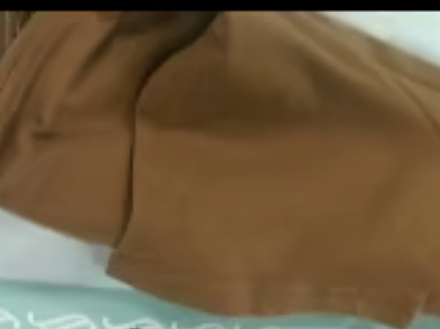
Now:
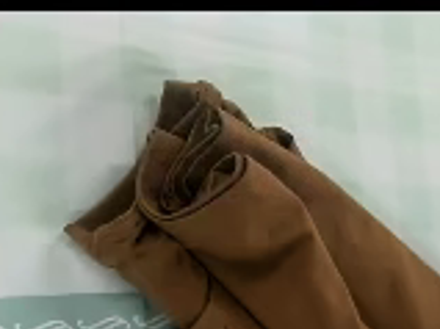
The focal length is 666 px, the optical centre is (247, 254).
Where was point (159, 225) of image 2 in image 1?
moved
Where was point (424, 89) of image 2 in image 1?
out of view
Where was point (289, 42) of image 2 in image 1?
out of view
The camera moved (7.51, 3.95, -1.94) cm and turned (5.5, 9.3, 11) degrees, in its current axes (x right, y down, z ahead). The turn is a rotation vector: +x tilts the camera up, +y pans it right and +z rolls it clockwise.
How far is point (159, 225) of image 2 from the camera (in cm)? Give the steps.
In image 1: it moved, so can't triangulate
Depth by eye ≈ 37.7 cm
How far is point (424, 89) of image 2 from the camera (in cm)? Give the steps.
In image 1: out of view, so can't triangulate
Depth by eye ≈ 57.0 cm
